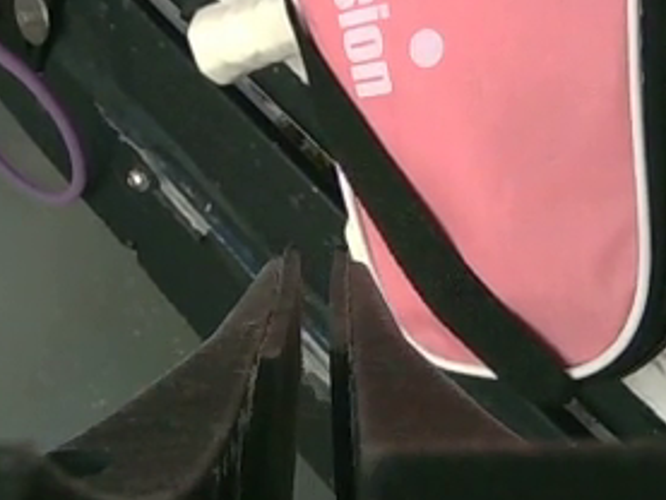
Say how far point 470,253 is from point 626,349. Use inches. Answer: 1.9 inches
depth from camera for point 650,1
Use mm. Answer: 216 millimetres
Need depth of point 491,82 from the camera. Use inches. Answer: 9.6 inches
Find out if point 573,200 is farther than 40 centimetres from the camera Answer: No
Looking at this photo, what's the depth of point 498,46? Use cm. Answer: 24.0 centimetres
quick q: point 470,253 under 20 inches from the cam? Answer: Yes
